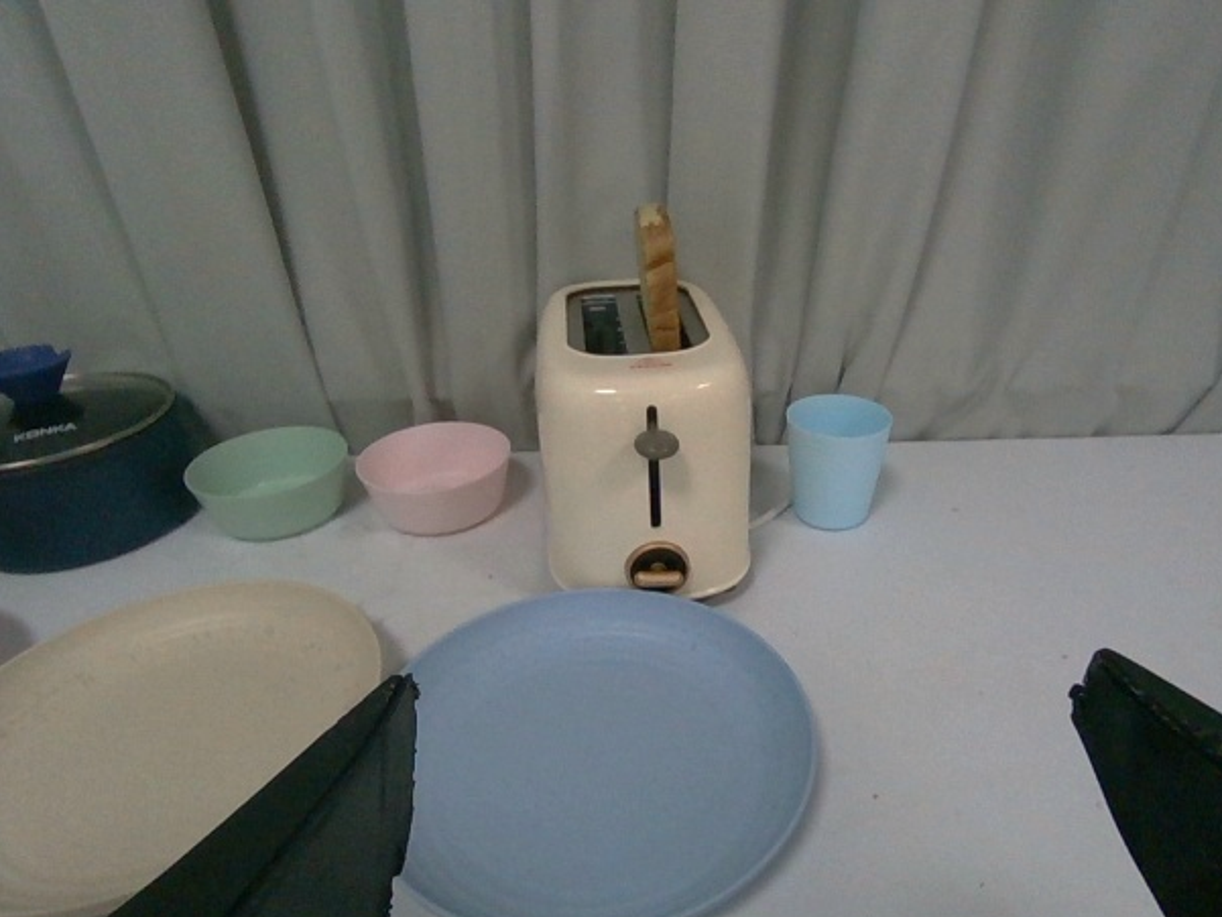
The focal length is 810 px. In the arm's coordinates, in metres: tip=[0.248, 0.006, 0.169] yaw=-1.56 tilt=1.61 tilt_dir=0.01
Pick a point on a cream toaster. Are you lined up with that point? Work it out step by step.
Cream toaster: at (645, 432)
Going straight down, the gripper lands: below the picture
Error right in the picture ≈ -0.013 m
Error up in the picture ≈ 0.336 m
Picture right, in the arm's axes = (cos(yaw), sin(yaw)) = (cos(-1.56), sin(-1.56)) = (0.011, -1.000)
Picture up, in the arm's axes = (-sin(yaw), cos(yaw)) = (1.000, 0.011)
Move = error right × picture right + error up × picture up = -0.013 × (0.011, -1.000) + 0.336 × (1.000, 0.011) = (0.336, 0.017) m
Target = tip + move = (0.248, 0.006) + (0.336, 0.017) = (0.584, 0.023) m
Distance to move = √(0.336² + 0.017²) = 0.336 m
Lined up (within 0.02 m)? 0.336 ≥ 0.02, so no
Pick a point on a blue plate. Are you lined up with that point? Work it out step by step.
Blue plate: at (615, 767)
Going straight down, the gripper lands: below the picture
Error right in the picture ≈ -0.033 m
Error up in the picture ≈ 0.226 m
Picture right, in the arm's axes = (cos(yaw), sin(yaw)) = (cos(-1.56), sin(-1.56)) = (0.011, -1.000)
Picture up, in the arm's axes = (-sin(yaw), cos(yaw)) = (1.000, 0.011)
Move = error right × picture right + error up × picture up = -0.033 × (0.011, -1.000) + 0.226 × (1.000, 0.011) = (0.226, 0.035) m
Target = tip + move = (0.248, 0.006) + (0.226, 0.035) = (0.474, 0.041) m
Distance to move = √(0.226² + 0.035²) = 0.229 m
Lined up (within 0.02 m)? 0.229 ≥ 0.02, so no
